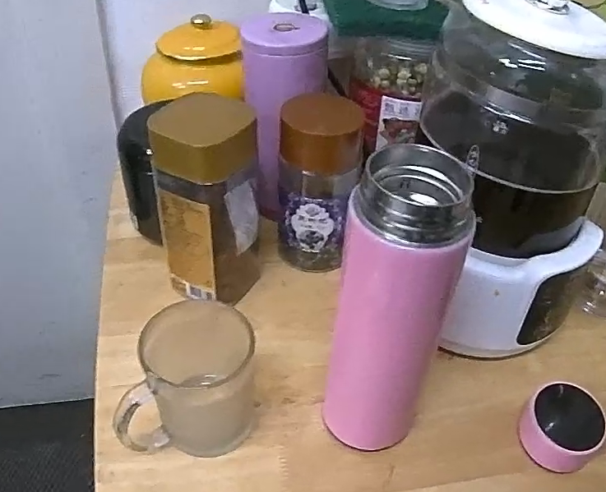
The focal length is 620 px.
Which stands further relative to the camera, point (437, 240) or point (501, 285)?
point (501, 285)

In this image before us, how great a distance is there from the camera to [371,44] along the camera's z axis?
491 millimetres

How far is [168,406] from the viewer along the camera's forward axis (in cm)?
34.7

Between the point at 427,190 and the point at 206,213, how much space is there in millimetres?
179

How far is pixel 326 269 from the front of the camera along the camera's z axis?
1.696 feet

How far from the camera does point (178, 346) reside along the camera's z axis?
350 mm

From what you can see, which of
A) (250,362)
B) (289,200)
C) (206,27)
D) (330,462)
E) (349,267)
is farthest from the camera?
(206,27)

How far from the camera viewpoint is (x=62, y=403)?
1091 millimetres

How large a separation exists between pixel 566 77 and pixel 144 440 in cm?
35.0

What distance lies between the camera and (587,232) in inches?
16.61

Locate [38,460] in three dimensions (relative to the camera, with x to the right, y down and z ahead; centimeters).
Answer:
(-48.6, 38.1, 100.3)

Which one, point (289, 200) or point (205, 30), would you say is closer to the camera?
point (289, 200)

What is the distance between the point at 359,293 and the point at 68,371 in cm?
86.5

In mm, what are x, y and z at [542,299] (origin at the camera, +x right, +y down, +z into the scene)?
(167, 32, 406)

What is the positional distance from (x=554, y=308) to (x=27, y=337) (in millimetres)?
831

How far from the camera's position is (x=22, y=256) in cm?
82.1

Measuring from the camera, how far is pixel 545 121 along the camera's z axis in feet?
1.117
